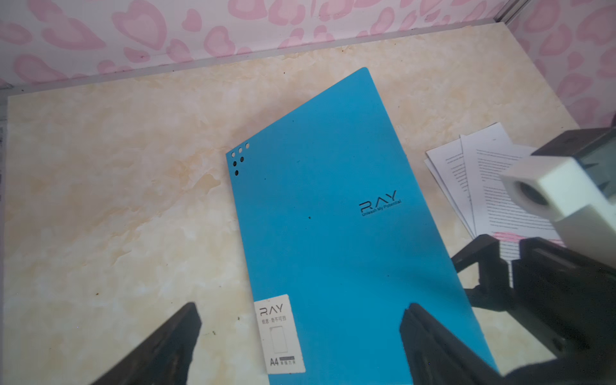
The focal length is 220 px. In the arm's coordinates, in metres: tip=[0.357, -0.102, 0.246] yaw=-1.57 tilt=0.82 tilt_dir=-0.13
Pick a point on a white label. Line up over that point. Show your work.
White label: pixel (274, 314)
Spot straight below the gripper: (277, 290)
Gap right in the picture ≈ -0.002 m
Gap up in the picture ≈ -0.027 m
Picture right, in the arm's axes = (cos(yaw), sin(yaw)) = (cos(-1.57), sin(-1.57)) = (0.001, -1.000)
Picture up, in the arm's axes = (-sin(yaw), cos(yaw)) = (1.000, 0.001)
Move = gap right × picture right + gap up × picture up = -0.002 × (0.001, -1.000) + (-0.027) × (1.000, 0.001) = (-0.027, 0.002) m
Goal = tip + move = (0.357, -0.102) + (-0.027, 0.002) = (0.330, -0.100) m
Distance to move = √((-0.027)² + 0.002²) = 0.027 m
Lined up to begin with (within 0.02 m)? 0.027 ≥ 0.02, so no
